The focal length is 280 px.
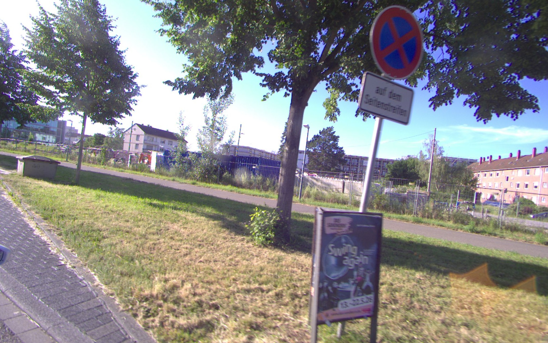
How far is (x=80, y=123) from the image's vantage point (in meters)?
11.8

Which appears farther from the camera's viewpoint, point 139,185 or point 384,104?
point 139,185

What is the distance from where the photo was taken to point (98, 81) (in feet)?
38.8

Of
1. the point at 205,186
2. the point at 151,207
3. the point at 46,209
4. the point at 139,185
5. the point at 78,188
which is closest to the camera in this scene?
the point at 46,209

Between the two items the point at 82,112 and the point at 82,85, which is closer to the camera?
the point at 82,85

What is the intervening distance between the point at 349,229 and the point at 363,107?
7.89m

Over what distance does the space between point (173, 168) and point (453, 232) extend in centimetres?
2324

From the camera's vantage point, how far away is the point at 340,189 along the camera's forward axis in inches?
742

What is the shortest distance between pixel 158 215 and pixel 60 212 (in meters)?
2.19

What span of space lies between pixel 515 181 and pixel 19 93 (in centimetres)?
8309

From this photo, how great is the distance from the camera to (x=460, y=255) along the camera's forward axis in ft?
24.1

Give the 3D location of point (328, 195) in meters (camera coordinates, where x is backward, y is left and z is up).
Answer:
(-17.53, -3.31, -0.95)

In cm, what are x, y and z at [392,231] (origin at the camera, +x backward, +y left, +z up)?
(-994, -416, -178)

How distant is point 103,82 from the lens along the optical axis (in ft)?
38.9

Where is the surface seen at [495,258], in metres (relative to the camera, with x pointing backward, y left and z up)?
(-7.28, -5.70, -1.96)

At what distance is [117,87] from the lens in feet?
37.2

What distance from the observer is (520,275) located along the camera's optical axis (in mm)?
6184

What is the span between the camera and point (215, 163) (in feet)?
73.2

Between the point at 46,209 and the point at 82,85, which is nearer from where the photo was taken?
the point at 46,209

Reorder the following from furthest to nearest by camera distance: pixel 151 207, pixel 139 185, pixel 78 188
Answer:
1. pixel 139 185
2. pixel 78 188
3. pixel 151 207

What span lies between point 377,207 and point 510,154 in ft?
266

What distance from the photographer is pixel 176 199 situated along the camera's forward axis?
1207 cm

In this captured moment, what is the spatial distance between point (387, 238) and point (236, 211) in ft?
17.7
